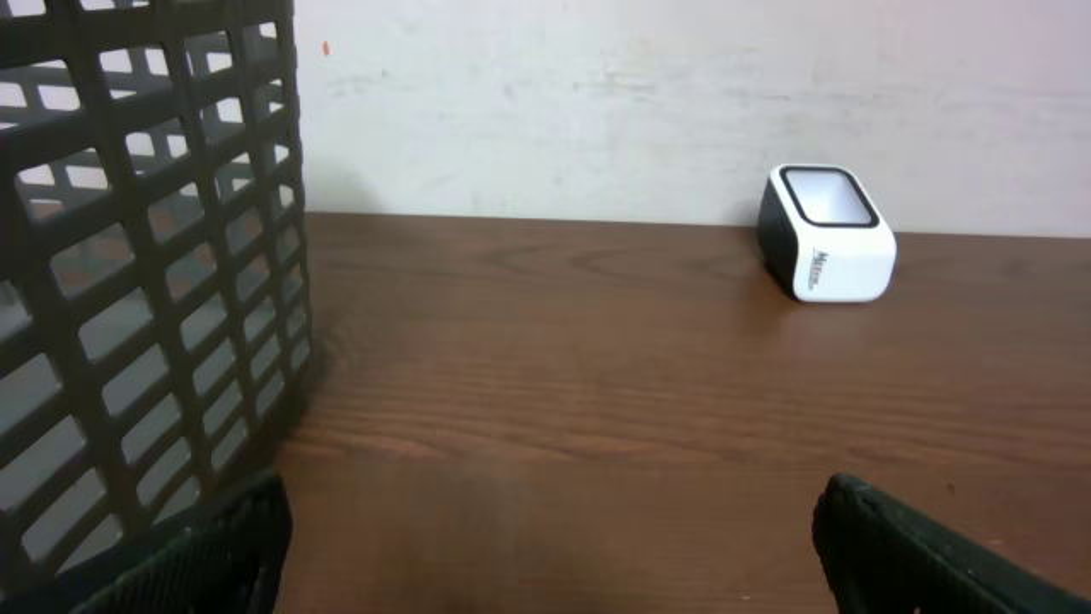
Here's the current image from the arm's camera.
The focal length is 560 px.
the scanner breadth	12cm.
